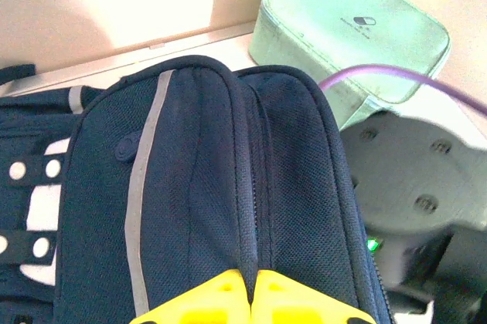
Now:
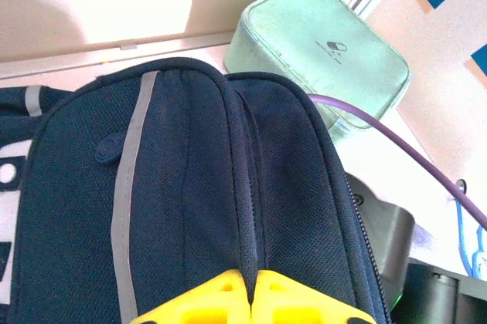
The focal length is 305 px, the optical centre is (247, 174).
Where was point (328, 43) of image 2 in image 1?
[355, 19]
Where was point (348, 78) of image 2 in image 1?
[378, 52]
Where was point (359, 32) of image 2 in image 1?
[390, 3]
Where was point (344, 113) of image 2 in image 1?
[374, 89]
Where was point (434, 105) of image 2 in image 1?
[484, 74]
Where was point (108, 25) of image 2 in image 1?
[137, 26]
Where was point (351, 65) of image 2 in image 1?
[381, 38]
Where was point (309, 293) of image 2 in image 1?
on the gripper
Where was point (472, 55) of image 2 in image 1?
out of view
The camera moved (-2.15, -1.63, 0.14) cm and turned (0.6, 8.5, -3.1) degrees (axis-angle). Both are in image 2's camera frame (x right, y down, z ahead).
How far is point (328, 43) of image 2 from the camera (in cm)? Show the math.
Same point in image 1: (355, 19)
Lens distortion: small
Corrected for the turn = (355, 19) rotated by (-0.6, -8.5, 3.1) degrees = (314, 34)
Disparity in x = 314 − 328 = -14 px
Pixels from centre = 314 − 247 = 67 px
Depth = (focal length × move right − pixels from centre × move ahead) / disparity = (305 × (-2.15) − 67 × 0.14) / (-14) = (-655.75 − 9.38) / (-14) = -665.13 / (-14) = 47.5 cm
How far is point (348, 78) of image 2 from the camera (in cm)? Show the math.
Same point in image 1: (378, 52)
Lens distortion: small
Corrected for the turn = (378, 52) rotated by (-0.6, -8.5, 3.1) degrees = (333, 67)
Disparity in x = 333 − 348 = -15 px
Pixels from centre = 333 − 247 = 86 px
Depth = (focal length × move right − pixels from centre × move ahead) / disparity = (305 × (-2.15) − 86 × 0.14) / (-15) = (-655.75 − 12.04) / (-15) = -667.79 / (-15) = 44.5 cm
